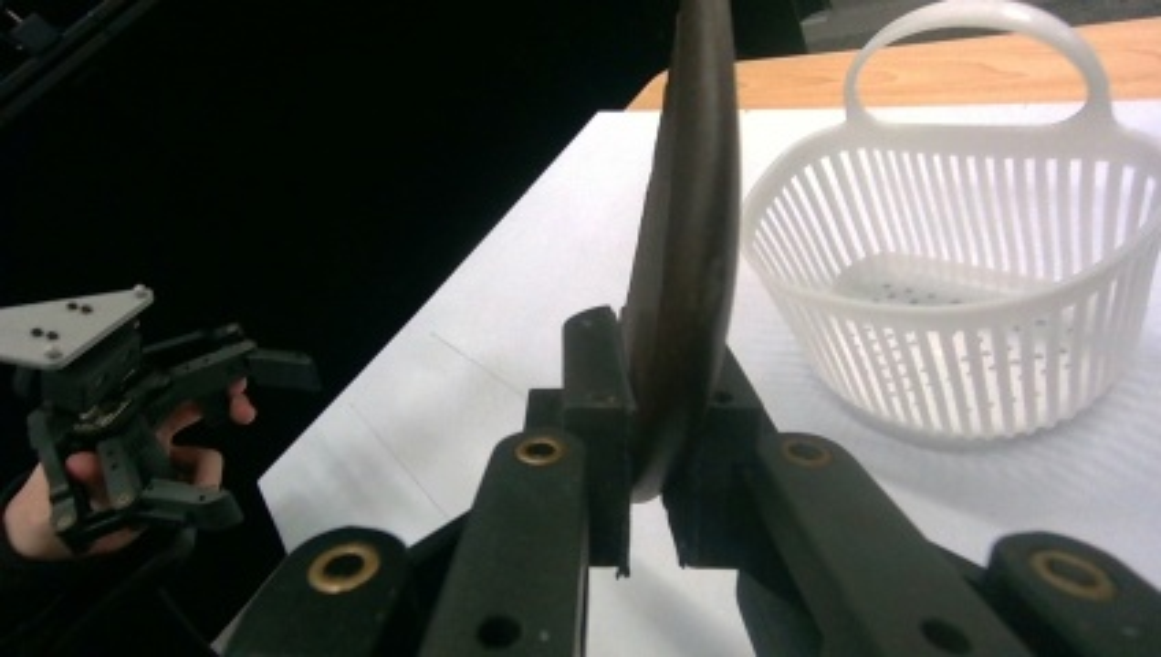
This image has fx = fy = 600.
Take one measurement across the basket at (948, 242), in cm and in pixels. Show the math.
True size ~ 13.7 cm
Edges: (845, 124), (1131, 353)
Size in pixels = sqrt((1131 - 845)**2 + (353 - 124)**2) = 366 px
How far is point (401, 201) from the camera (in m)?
1.17
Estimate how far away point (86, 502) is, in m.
0.28
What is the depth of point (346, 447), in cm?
50.0
